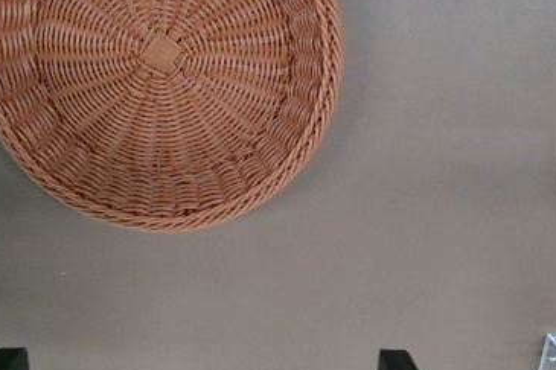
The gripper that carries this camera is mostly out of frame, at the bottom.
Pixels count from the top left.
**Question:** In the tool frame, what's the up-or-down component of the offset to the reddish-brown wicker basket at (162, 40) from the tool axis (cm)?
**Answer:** 10.4 cm up

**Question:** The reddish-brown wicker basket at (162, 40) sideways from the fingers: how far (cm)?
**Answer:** 6.2 cm to the left

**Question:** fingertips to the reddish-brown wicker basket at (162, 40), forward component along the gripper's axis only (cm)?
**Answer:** 35.5 cm

